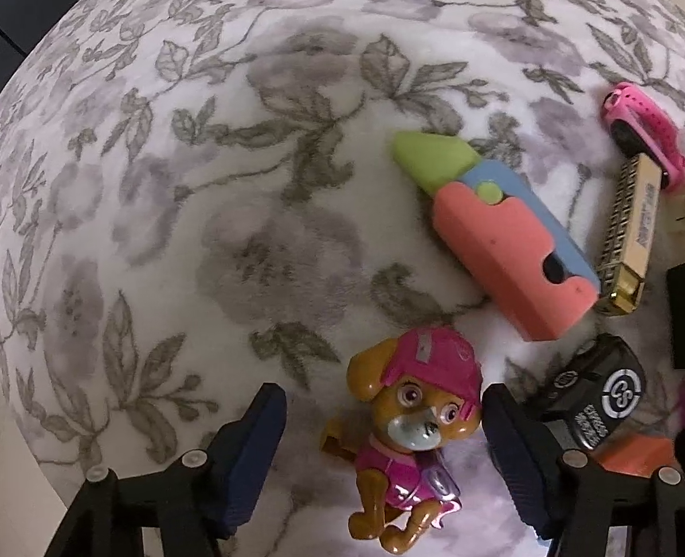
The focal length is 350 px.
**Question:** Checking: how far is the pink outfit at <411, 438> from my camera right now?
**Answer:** Roughly 0.095 metres

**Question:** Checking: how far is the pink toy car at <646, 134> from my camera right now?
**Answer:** Roughly 0.118 metres

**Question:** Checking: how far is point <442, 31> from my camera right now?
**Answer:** Roughly 0.164 metres

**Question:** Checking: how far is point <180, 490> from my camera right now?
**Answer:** Roughly 0.063 metres

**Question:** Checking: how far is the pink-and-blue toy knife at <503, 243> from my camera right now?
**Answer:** Roughly 0.116 metres

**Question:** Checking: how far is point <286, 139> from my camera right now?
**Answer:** Roughly 0.158 metres

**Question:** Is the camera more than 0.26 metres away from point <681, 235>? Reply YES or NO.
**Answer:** NO

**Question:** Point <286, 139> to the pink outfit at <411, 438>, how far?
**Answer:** Roughly 0.138 metres

